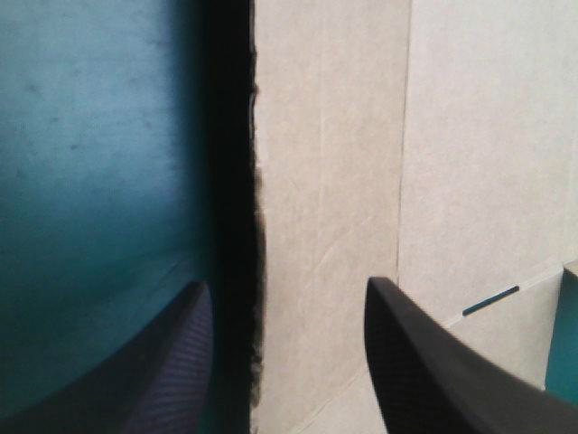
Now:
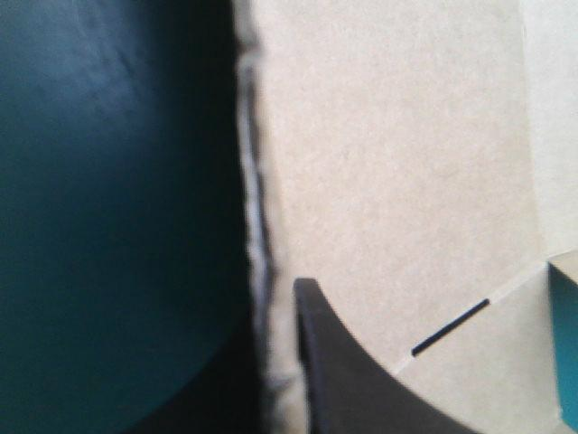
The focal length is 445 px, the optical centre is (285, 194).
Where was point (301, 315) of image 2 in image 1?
on the gripper
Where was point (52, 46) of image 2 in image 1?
out of view
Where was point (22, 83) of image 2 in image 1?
out of view
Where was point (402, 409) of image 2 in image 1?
on the gripper
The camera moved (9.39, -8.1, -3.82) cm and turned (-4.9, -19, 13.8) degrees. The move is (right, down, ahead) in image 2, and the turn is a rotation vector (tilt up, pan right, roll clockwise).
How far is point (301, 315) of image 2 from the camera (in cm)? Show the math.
In image 1: it moves with the camera, so can't triangulate
Depth by eye ≈ 9.6 cm
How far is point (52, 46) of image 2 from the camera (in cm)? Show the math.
In image 1: out of view, so can't triangulate
Depth by eye ≈ 17.2 cm
